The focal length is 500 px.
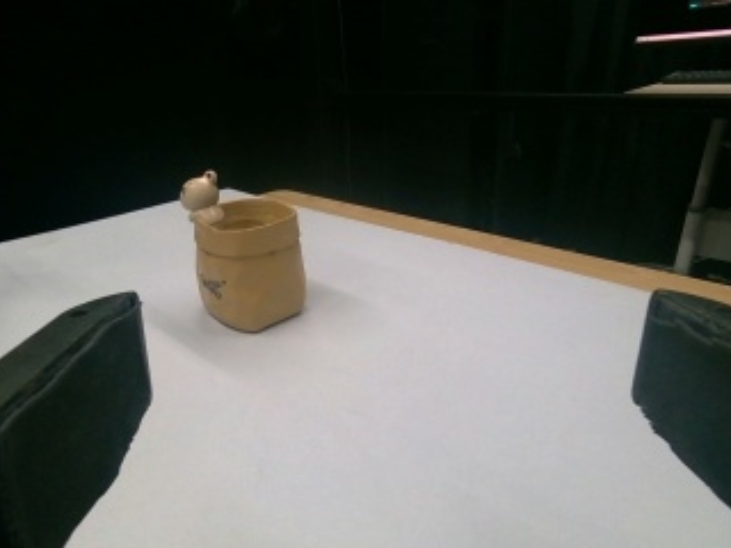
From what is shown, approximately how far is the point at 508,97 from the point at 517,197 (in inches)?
22.88

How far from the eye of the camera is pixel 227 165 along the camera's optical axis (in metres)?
1.390

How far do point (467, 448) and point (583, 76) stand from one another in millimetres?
1926

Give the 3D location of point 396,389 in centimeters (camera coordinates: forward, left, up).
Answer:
(28.5, -1.7, -6.6)

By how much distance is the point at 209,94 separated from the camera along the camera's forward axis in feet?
4.285

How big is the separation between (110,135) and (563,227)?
170.5 centimetres

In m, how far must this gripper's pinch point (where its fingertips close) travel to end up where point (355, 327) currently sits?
0.240

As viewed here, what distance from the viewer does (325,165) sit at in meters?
1.658

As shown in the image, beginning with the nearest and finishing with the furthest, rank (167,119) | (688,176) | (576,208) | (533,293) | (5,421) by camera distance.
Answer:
(5,421), (533,293), (167,119), (688,176), (576,208)

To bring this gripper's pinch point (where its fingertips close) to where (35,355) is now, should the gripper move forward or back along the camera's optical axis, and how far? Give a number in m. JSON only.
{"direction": "back", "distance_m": 0.048}

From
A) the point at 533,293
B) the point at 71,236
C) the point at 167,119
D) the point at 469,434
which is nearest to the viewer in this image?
the point at 469,434

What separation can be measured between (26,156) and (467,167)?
1.234 meters

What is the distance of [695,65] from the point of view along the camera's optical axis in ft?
5.419

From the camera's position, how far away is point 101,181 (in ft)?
3.596

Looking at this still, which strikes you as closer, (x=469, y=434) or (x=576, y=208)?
(x=469, y=434)

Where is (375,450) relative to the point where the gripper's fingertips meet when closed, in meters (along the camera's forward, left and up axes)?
(0.127, -0.001, -0.079)

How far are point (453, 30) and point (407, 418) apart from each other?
4.658 ft

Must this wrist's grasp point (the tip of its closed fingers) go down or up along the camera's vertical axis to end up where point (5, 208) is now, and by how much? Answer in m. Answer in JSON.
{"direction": "up", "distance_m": 0.134}

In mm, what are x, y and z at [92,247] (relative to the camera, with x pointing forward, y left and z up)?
(519, 293, 28)

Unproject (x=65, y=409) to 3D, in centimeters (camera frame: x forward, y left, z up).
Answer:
(6.3, 3.9, -1.8)

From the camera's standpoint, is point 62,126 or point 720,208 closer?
point 62,126

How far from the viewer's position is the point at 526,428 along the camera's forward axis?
0.831ft

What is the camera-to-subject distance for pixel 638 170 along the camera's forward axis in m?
1.867

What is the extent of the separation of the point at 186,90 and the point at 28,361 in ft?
4.380

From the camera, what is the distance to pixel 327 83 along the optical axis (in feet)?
5.042

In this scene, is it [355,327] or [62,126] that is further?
[62,126]

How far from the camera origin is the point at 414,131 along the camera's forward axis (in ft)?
5.315
